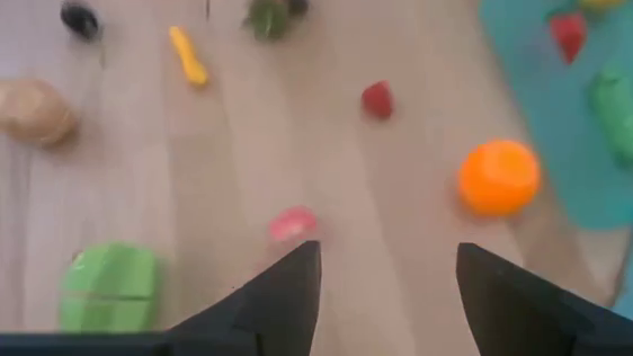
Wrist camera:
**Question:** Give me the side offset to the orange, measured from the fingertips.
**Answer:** right 8.1 centimeters

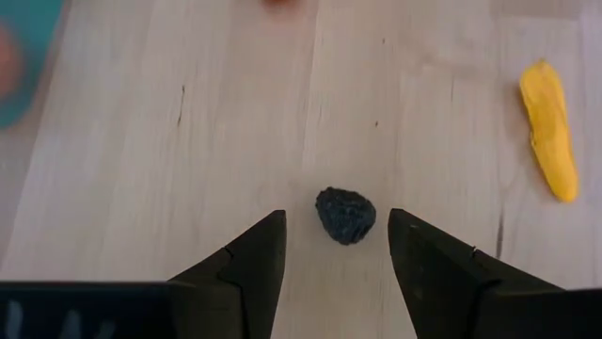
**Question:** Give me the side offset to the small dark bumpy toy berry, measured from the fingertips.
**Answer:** right 0.8 centimeters

